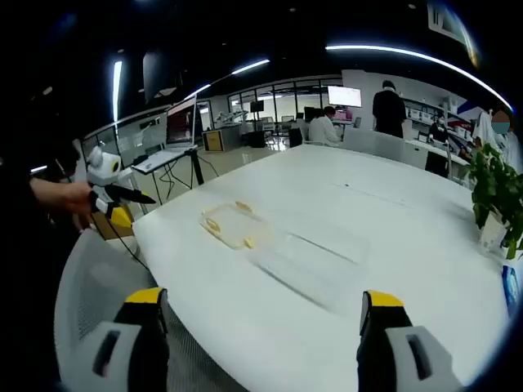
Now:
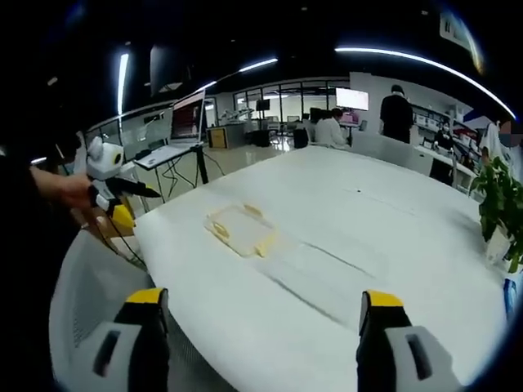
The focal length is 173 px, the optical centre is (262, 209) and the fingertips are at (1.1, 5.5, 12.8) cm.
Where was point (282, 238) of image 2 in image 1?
[272, 231]
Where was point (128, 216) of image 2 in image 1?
[126, 218]
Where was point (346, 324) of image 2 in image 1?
[330, 308]
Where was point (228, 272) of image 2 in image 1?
[220, 263]
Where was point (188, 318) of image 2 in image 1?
[189, 316]
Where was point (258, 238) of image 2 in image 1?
[248, 232]
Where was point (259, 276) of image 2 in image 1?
[249, 267]
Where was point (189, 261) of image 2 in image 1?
[185, 256]
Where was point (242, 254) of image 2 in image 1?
[232, 246]
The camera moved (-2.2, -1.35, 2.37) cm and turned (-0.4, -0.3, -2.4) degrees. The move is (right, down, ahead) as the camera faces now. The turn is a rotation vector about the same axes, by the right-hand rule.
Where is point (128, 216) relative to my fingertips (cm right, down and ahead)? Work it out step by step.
In image 1: (126, 218)
Lens distortion: too large to triangulate
Depth ≈ 22.4 cm
Right of the camera ≈ -22.3 cm
Down from the camera ≈ 1.2 cm
Offset = (right, down, depth) - fingertips = (-22.3, 1.2, 22.4) - (1.1, 5.5, 12.8) = (-23.4, -4.3, 9.6) cm
Between the fingers? no
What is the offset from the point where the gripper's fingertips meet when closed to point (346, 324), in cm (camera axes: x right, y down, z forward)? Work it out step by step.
In image 1: (330, 308)
Lens distortion: too large to triangulate
Depth ≈ 18.3 cm
Right of the camera ≈ 11.9 cm
Down from the camera ≈ 16.3 cm
Offset = (right, down, depth) - fingertips = (11.9, 16.3, 18.3) - (1.1, 5.5, 12.8) = (10.8, 10.8, 5.5) cm
Between the fingers? no
